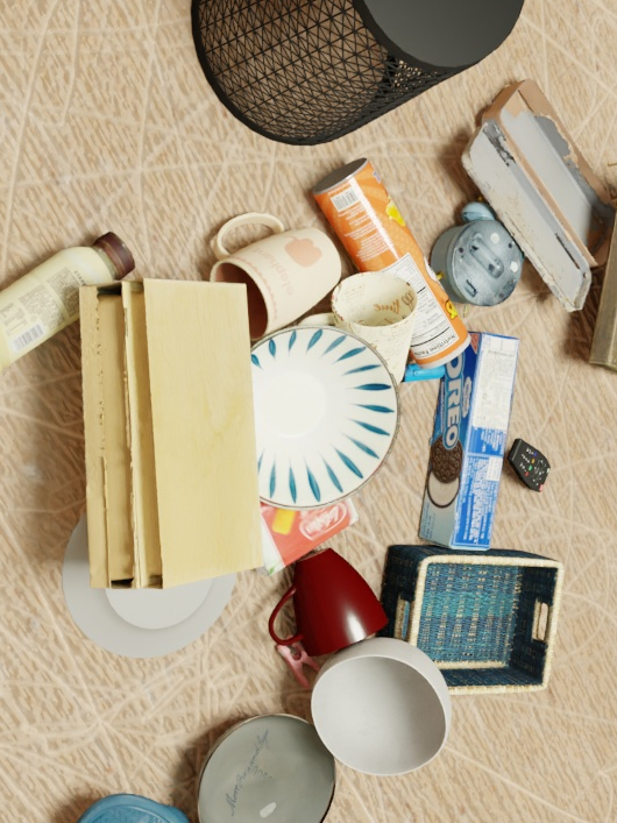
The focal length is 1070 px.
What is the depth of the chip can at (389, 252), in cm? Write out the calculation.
Opposite edges: (335, 170), (449, 362)
True size parallel to the image plane ~ 22.0 cm
Size in pixels = sqrt((449 - 335)**2 + (362 - 170)**2) = 223 px
Distance = focal length * true size / size in pixels = 1070 * 22.0 / 223 = 105.6 cm
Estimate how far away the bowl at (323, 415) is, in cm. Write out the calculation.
Opposite edges: (323, 325), (323, 506)
True size parallel to the image plane ~ 17.1 cm
Size in pixels = 506 - 325 = 181 px
Distance = focal length * true size / size in pixels = 1070 * 17.1 / 181 = 101.1 cm
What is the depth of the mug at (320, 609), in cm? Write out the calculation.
Opposite edges: (269, 632), (370, 586)
True size parallel to the image plane ~ 10.8 cm
Size in pixels = sqrt((370 - 269)**2 + (632 - 586)**2) = 111 px
Distance = focal length * true size / size in pixels = 1070 * 10.8 / 111 = 104.1 cm
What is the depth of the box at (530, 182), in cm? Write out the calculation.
Opposite edges: (488, 105), (602, 266)
True size parallel to the image plane ~ 20.8 cm
Size in pixels = sqrt((602 - 488)**2 + (266 - 105)**2) = 197 px
Distance = focal length * true size / size in pixels = 1070 * 20.8 / 197 = 113.0 cm
